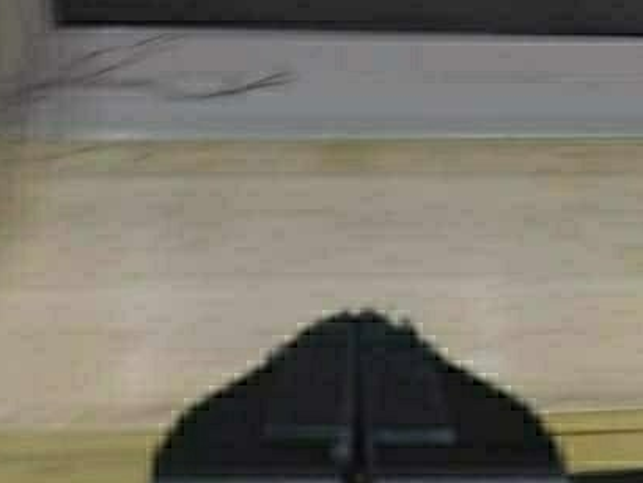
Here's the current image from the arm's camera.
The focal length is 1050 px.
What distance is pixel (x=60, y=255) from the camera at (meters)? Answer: Pixel (x=60, y=255) is at a depth of 1.07m.
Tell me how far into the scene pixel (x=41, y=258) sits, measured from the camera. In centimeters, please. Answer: In camera coordinates, pixel (x=41, y=258) has a depth of 106cm.
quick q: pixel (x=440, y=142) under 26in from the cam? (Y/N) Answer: N
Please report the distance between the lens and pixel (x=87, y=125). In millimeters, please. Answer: Relative to the camera, pixel (x=87, y=125) sits at a depth of 1284mm.
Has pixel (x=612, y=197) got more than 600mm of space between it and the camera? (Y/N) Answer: Y
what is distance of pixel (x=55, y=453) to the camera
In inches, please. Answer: Pixel (x=55, y=453) sits 34in from the camera.
